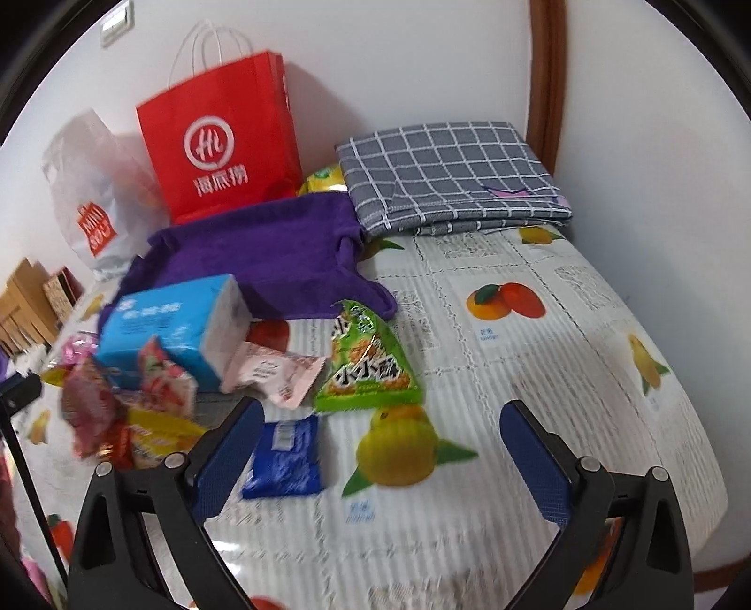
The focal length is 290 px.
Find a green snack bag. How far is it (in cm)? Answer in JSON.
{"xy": [371, 371], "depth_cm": 18.3}
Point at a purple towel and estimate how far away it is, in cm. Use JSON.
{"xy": [290, 253], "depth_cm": 33.8}
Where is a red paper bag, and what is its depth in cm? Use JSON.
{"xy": [220, 132], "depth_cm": 29.8}
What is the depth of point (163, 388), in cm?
15.9
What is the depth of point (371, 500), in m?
0.148
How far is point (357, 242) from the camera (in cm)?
29.3
